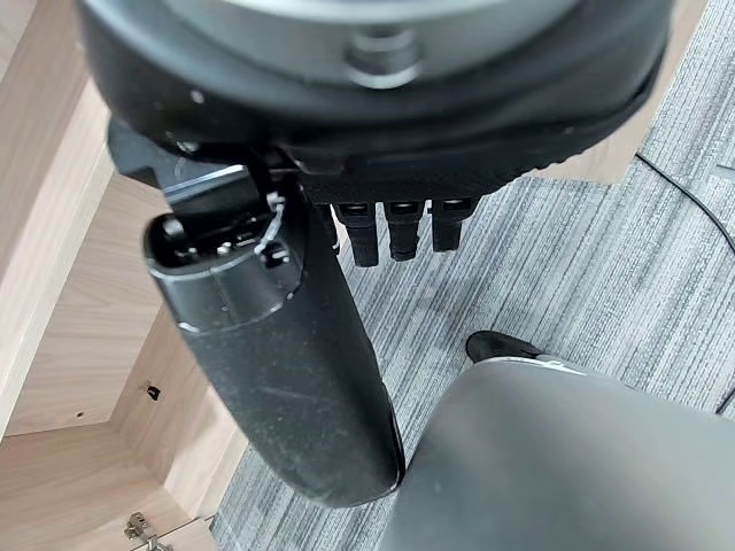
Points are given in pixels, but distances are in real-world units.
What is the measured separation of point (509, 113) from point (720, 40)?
0.78m

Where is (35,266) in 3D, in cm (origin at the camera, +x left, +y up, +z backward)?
(31.9, 1.9, -33.2)

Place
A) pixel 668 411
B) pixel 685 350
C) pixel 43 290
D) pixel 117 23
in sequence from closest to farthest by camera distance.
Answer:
1. pixel 117 23
2. pixel 668 411
3. pixel 43 290
4. pixel 685 350

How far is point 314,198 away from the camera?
0.249ft

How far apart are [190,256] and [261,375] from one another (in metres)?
0.03

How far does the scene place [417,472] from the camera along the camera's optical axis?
0.12m

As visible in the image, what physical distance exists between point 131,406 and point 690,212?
1.10 meters

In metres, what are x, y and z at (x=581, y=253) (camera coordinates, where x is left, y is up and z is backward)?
(-0.345, 0.054, -0.554)

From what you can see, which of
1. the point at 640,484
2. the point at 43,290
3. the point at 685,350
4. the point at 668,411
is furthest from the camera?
the point at 685,350

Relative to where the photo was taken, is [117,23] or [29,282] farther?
[29,282]

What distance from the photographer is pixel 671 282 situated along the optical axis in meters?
0.51

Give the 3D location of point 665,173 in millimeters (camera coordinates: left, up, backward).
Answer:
(-455, 171, -523)

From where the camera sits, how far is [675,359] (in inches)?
19.36

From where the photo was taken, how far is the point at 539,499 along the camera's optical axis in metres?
0.07

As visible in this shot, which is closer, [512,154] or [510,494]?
[512,154]

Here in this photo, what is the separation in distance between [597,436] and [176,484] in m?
0.85

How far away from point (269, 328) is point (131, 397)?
0.90 meters

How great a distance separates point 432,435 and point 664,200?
610 mm

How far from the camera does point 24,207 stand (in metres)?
0.36

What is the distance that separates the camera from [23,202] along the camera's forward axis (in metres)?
0.36

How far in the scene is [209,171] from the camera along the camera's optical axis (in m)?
0.06

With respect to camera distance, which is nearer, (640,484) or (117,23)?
(117,23)

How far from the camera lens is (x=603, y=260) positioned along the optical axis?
542 mm
